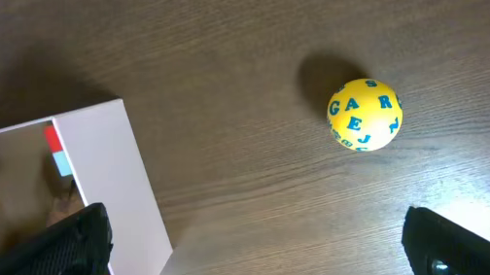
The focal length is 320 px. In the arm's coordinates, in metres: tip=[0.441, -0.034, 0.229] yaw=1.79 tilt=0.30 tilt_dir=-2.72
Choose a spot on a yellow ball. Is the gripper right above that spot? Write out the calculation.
Yellow ball: at (364, 105)
Spot straight below the gripper: (275, 109)
Error right in the picture: about 0.075 m
Error up in the picture: about 0.014 m
Picture right, in the arm's axes = (cos(yaw), sin(yaw)) = (cos(1.79), sin(1.79)) = (-0.217, 0.976)
Picture up, in the arm's axes = (-sin(yaw), cos(yaw)) = (-0.976, -0.217)
Move = error right * picture right + error up * picture up = 0.075 * (-0.217, 0.976) + 0.014 * (-0.976, -0.217) = (-0.030, 0.070) m
Goal = tip + move = (0.441, -0.034) + (-0.030, 0.070) = (0.411, 0.036) m
Length of the move = sqrt((-0.030)^2 + 0.070^2) = 0.076 m
Lined up (within 0.02 m)? 0.076 >= 0.02, so no
